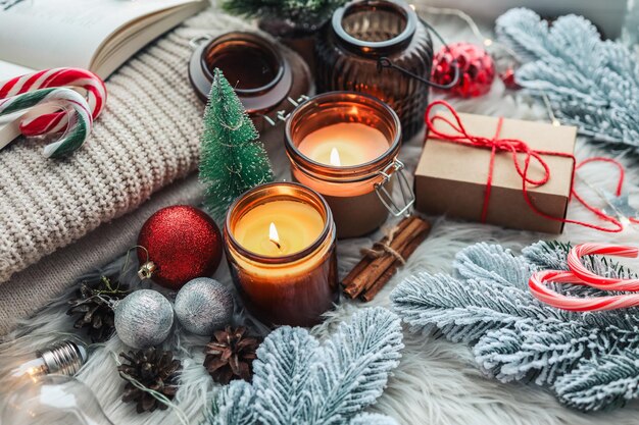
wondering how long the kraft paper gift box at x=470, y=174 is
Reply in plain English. It comes to about 125 mm.
